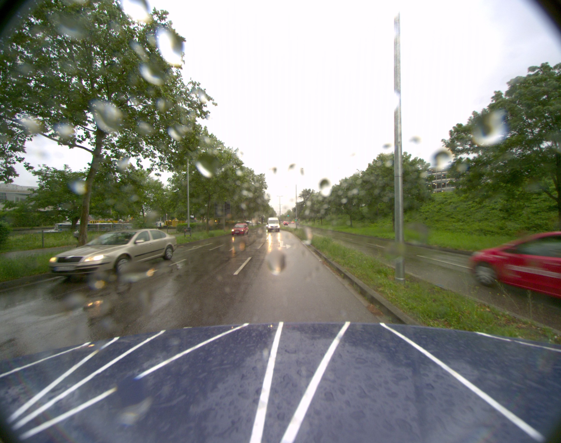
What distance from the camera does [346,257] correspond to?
23.9 ft

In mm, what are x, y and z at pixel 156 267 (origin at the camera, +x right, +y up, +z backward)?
(-5046, -1770, -7943)

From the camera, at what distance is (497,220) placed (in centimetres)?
1746

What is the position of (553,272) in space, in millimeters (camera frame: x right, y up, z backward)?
(4962, -899, -3599)

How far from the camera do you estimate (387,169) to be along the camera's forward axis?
2277 cm

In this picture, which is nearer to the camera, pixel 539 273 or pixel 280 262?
pixel 539 273

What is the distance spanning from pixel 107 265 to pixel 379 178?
91.5 feet

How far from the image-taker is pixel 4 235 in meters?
12.6

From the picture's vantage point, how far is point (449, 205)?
86.2 ft

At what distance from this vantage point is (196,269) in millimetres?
7343

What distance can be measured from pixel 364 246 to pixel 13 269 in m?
16.2

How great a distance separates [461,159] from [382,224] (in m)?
22.1

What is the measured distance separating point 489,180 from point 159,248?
1498cm

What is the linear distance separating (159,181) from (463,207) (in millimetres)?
55372

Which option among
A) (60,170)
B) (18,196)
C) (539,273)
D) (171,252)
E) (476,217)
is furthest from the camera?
(18,196)

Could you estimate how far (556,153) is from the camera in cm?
870

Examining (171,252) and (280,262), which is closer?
(280,262)

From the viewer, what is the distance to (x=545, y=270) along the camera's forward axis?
146 inches

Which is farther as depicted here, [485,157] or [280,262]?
[485,157]

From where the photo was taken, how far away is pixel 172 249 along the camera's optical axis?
30.1 ft

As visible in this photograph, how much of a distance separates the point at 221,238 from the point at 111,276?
624 inches

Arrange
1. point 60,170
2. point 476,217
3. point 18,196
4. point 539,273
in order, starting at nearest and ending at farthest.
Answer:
point 539,273 < point 476,217 < point 60,170 < point 18,196

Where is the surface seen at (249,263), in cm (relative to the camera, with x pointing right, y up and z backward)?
(-136, -166, -827)
